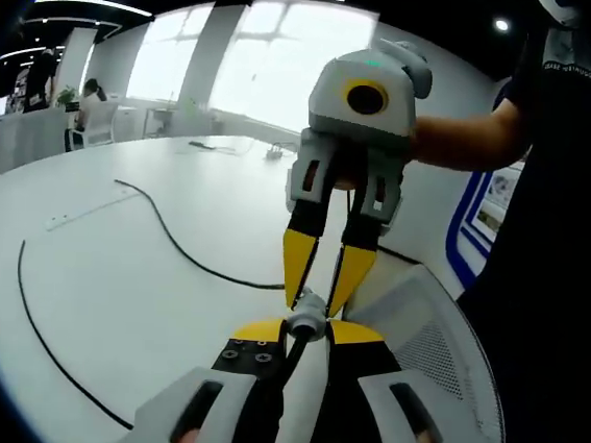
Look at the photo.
the spot at x=183, y=65 depth beyond the spot at x=376, y=216 - 236.3 cm
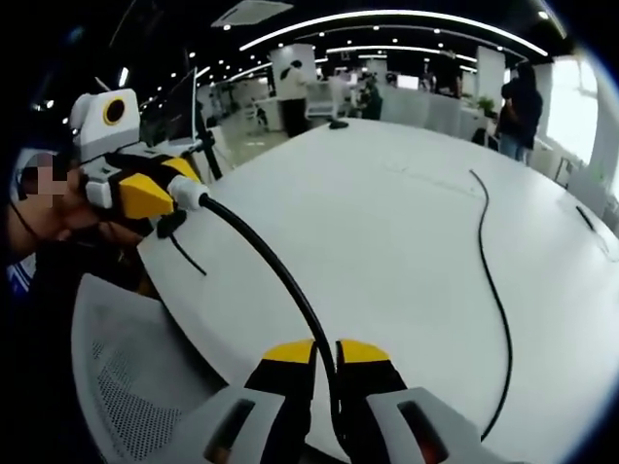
the spot at x=261, y=84 depth beyond the spot at x=390, y=105 - 337.3 cm
